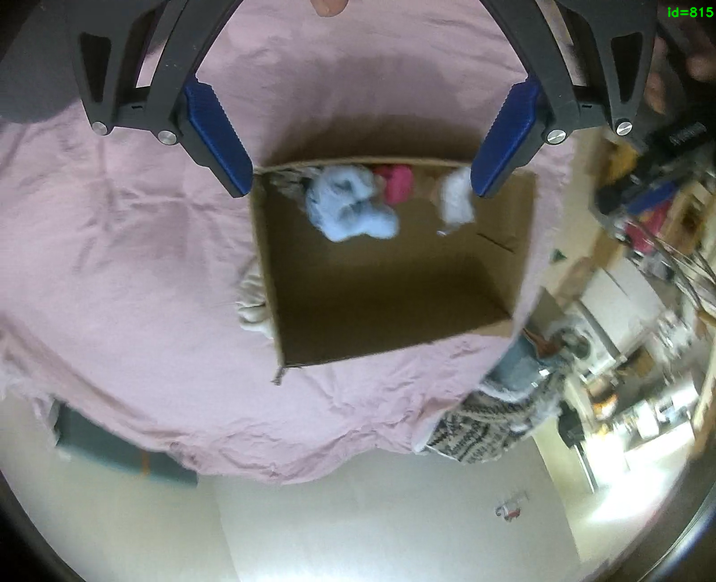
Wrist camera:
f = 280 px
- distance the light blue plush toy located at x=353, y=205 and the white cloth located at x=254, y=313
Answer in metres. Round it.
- about 0.21 metres
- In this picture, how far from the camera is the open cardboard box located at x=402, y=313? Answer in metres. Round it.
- about 0.33 metres
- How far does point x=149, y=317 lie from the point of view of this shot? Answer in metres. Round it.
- about 0.33 metres
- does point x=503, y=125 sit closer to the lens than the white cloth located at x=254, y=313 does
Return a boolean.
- true
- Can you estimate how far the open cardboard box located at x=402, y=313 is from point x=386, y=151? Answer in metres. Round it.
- about 0.19 metres
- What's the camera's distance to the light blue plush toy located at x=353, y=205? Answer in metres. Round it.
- about 0.23 metres
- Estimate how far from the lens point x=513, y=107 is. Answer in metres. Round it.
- about 0.06 metres
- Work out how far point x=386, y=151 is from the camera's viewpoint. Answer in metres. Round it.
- about 0.28 metres
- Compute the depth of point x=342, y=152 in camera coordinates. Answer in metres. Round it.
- about 0.27 metres
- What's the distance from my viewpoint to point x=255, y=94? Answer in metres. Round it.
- about 0.19 metres
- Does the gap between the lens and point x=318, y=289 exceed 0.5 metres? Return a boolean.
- false
